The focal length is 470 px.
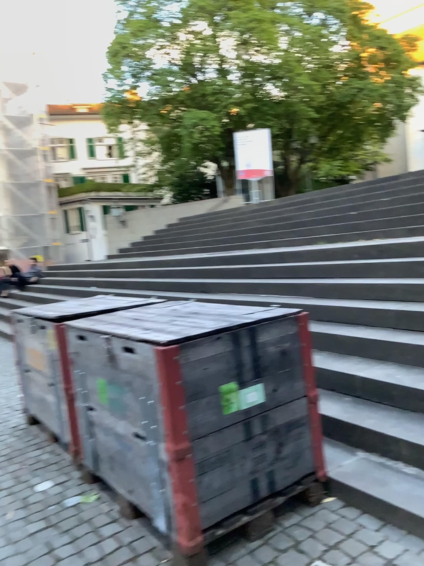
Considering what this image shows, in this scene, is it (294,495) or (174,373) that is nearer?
(174,373)

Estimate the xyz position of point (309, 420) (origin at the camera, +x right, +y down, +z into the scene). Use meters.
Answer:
(0.48, 0.69, 2.26)

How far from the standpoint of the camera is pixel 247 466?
204cm

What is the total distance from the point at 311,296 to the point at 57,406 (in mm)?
2399

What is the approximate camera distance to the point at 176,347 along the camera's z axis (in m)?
1.87

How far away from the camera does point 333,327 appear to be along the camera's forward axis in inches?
146

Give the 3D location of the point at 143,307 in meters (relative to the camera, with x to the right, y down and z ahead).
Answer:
(-0.42, 0.19, 2.92)

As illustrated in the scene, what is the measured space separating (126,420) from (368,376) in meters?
1.54

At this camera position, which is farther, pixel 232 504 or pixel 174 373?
pixel 232 504

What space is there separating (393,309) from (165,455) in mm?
2318

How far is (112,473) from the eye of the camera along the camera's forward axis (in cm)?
253

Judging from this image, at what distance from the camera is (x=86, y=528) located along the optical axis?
7.56 ft

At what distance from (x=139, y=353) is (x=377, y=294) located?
8.36 ft

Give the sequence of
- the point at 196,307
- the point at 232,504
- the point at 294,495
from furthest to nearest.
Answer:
the point at 196,307 → the point at 294,495 → the point at 232,504

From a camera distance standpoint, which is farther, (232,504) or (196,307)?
(196,307)

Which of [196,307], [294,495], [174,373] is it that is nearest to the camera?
[174,373]

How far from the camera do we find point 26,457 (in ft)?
10.6

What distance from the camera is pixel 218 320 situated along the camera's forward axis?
7.13ft

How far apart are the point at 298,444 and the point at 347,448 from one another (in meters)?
0.53

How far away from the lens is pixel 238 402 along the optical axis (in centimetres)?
201

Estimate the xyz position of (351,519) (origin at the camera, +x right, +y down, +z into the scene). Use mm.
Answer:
(638, 1105, 2123)

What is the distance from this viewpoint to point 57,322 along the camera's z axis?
302cm

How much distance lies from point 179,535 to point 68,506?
0.85 meters
